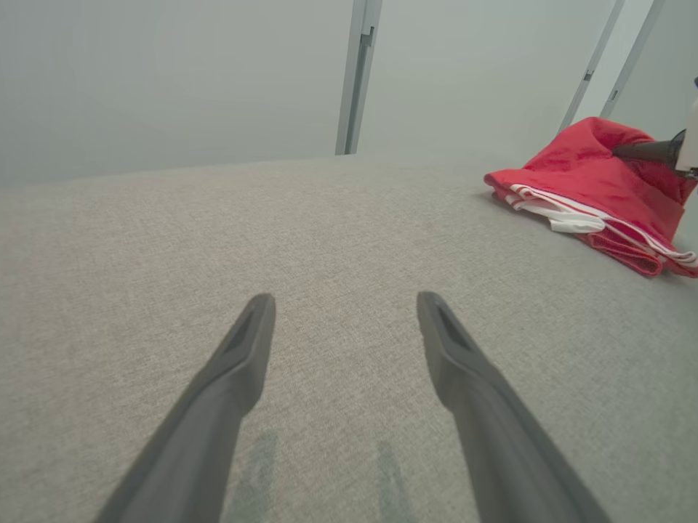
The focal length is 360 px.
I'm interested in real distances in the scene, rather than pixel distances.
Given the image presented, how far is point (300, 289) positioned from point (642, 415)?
0.198m

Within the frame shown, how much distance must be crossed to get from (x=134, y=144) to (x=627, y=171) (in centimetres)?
68.0

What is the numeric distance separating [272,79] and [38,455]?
2.180ft

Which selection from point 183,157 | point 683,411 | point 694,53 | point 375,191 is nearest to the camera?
point 683,411

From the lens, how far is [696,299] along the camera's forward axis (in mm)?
302

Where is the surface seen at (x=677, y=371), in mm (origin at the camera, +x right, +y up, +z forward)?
(210, -71, 226)

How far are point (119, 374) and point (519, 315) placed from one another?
21.8 centimetres

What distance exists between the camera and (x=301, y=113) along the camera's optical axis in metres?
0.725

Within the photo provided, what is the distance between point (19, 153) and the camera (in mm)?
497

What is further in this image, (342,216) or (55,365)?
(342,216)

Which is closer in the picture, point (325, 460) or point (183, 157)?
point (325, 460)

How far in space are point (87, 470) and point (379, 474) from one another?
0.335 ft

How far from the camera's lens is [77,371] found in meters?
0.149

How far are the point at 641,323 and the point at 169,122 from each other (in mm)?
667

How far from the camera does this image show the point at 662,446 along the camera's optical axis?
181 mm

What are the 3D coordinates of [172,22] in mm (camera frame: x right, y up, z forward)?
(-260, 353, 517)

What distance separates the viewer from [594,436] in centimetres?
17.4

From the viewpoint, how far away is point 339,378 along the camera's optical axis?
0.167 m

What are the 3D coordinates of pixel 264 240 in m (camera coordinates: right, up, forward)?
(-0.057, 0.014, 0.246)

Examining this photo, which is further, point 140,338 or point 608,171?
point 608,171

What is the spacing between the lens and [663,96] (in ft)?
3.438

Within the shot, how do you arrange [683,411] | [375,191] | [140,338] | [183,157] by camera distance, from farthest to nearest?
[183,157], [375,191], [683,411], [140,338]

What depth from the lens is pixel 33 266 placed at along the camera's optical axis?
195mm
